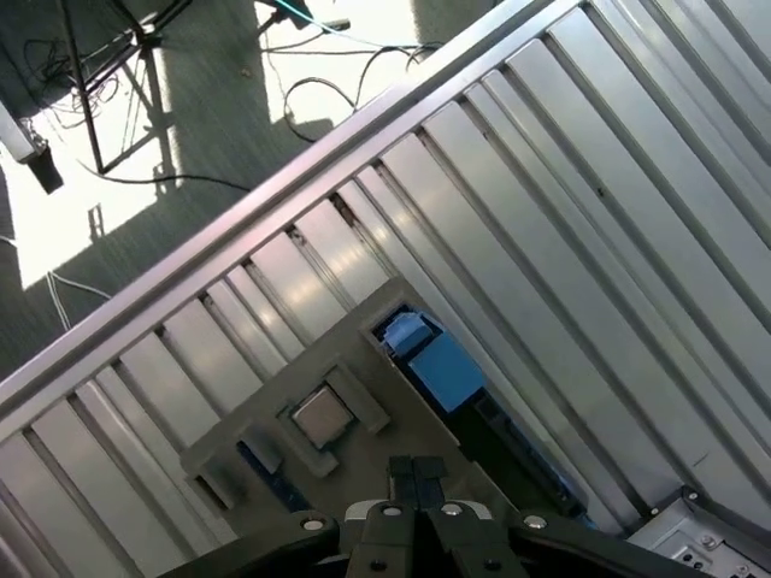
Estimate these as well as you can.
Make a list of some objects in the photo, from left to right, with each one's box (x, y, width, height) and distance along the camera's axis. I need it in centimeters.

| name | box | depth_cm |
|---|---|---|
| black cable | [23, 36, 102, 94] | 116.5 |
| black metal stand | [57, 0, 136, 175] | 115.4 |
| black cable | [283, 42, 160, 101] | 121.5 |
| blue plastic block | [383, 312, 49, 46] | 19.0 |
| blue plastic block | [408, 332, 77, 80] | 18.9 |

